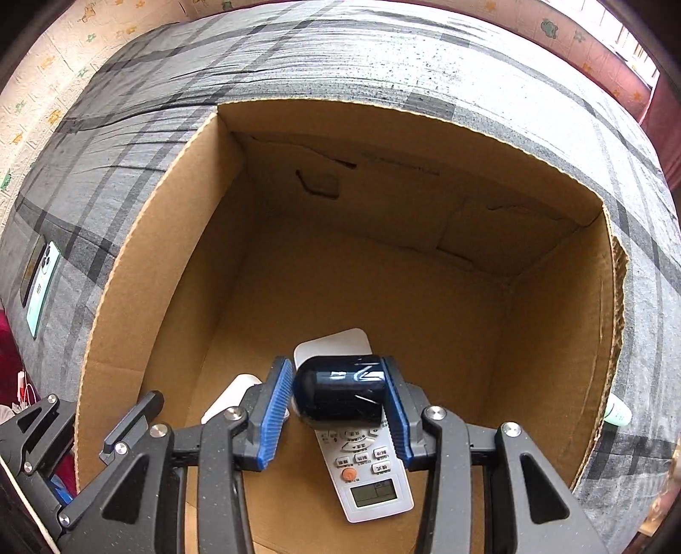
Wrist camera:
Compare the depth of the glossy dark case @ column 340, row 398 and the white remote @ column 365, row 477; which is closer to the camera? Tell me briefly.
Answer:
It's the glossy dark case.
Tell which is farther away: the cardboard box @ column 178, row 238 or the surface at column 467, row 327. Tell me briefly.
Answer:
That would be the surface at column 467, row 327.
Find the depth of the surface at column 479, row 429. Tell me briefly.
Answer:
Maybe 2.8 in.
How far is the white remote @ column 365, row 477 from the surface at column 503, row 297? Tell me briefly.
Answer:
I'd say 6.4 in.
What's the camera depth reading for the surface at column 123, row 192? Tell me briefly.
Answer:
9.9 in from the camera.
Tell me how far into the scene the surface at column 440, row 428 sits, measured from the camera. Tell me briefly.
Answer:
It's 2.8 in away.
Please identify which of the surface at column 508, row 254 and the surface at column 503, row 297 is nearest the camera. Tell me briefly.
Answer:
The surface at column 508, row 254 is closer.
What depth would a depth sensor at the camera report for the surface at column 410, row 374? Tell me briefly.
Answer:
Approximately 6.7 in.
